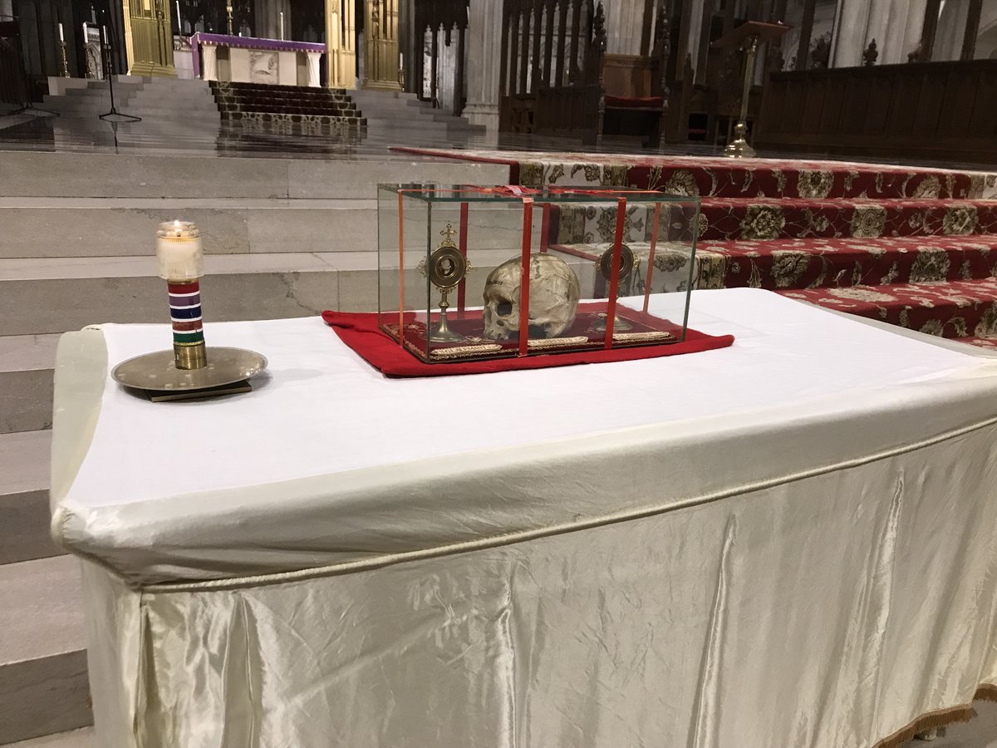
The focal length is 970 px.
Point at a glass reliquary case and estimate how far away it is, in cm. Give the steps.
Position in the image: (530, 268)
Opposite edges: (378, 271), (694, 265)
Span in pixels = sqrt((694 - 378)^2 + (271 - 265)^2) = 316 px
Actual span: about 60.4 cm
Distance = focal length * actual span / span in pixels = 970 * 60.4 / 316 = 185.4 cm
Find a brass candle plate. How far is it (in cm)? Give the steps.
Position in the image: (189, 379)
Opposite edges: (110, 375), (264, 365)
Span in pixels = sqrt((264 - 110)^2 + (375 - 365)^2) = 154 px
Actual span: about 25.5 cm
Distance = focal length * actual span / span in pixels = 970 * 25.5 / 154 = 160.6 cm
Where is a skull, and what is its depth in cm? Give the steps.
Position in the image: (542, 297)
Opposite edges: (483, 311), (580, 284)
Span in pixels = sqrt((580 - 483)^2 + (311 - 284)^2) = 101 px
Actual span: about 19.0 cm
Distance = focal length * actual span / span in pixels = 970 * 19.0 / 101 = 182.5 cm
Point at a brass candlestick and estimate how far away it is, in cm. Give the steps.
Position in the image: (188, 332)
Opposite edges: (175, 220), (193, 396)
Span in pixels = sqrt((193 - 175)^2 + (396 - 220)^2) = 177 px
Actual span: about 28.6 cm
Distance = focal length * actual span / span in pixels = 970 * 28.6 / 177 = 156.7 cm
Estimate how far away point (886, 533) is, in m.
1.80
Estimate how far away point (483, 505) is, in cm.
141.2
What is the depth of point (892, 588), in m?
1.86
